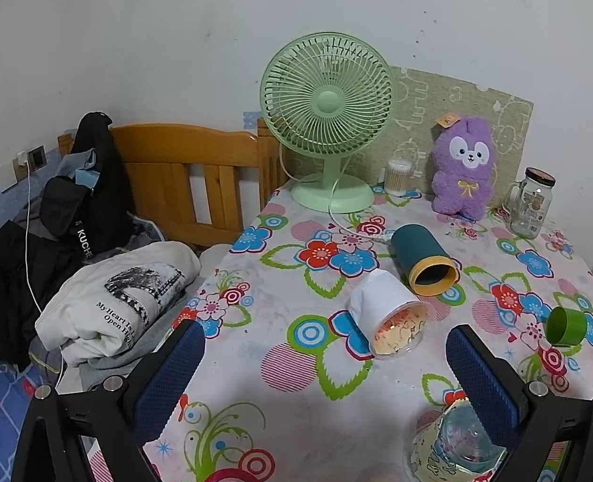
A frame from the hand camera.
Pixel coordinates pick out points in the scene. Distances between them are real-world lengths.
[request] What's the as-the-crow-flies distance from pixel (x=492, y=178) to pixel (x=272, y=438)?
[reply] 692 mm
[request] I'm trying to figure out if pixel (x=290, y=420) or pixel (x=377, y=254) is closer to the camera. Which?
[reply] pixel (x=290, y=420)
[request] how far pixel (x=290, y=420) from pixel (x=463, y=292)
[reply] 289 mm
